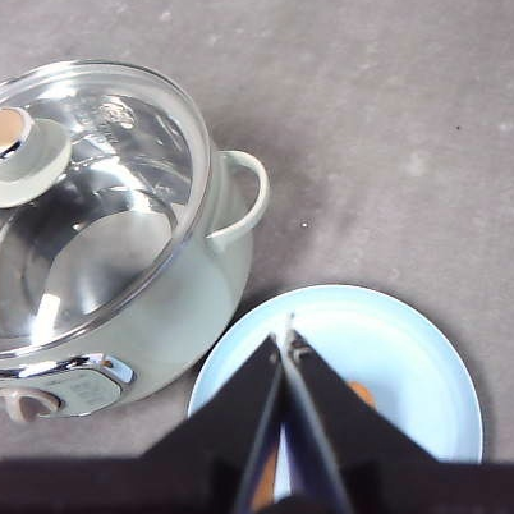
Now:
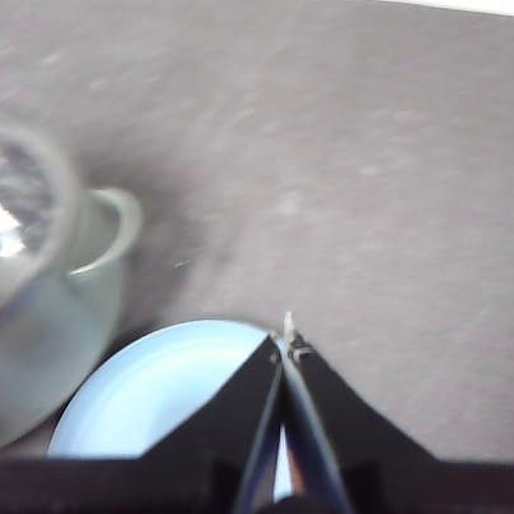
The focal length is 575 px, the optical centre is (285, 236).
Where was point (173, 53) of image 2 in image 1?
[289, 3]
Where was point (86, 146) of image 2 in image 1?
[205, 104]
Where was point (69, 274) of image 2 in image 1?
[206, 237]
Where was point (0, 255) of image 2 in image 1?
[135, 210]
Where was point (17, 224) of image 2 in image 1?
[146, 183]
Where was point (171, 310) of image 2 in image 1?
[296, 271]
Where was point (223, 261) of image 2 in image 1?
[347, 223]
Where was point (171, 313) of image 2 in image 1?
[296, 275]
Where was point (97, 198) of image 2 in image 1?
[231, 159]
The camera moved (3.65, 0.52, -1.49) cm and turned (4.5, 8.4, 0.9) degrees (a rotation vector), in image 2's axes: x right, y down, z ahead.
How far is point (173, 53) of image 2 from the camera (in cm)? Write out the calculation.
In image 1: (289, 3)
Lens distortion: small
Without the rotation = (289, 3) rotated by (-4.5, -8.4, -0.9) degrees = (202, 53)
Disparity in x = 202 − 173 = 29 px
Pixels from centre = 202 − 285 = -83 px
Depth = (focal length × move right − pixels from centre × move ahead) ÷ disparity = (575 × 3.65 − (-83) × (-1.49)) ÷ 29 = (2098.75 − 123.67) ÷ 29 = 1975.08 ÷ 29 = 68.1 cm
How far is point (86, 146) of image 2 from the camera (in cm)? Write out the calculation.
In image 1: (205, 104)
Lens distortion: small
Without the rotation = (205, 104) rotated by (-4.5, -8.4, -0.9) degrees = (117, 149)
Disparity in x = 117 − 86 = 31 px
Pixels from centre = 117 − 285 = -168 px
Depth = (focal length × move right − pixels from centre × move ahead) ÷ disparity = (575 × 3.65 − (-168) × (-1.49)) ÷ 31 = (2098.75 − 250.32) ÷ 31 = 1848.43 ÷ 31 = 59.6 cm
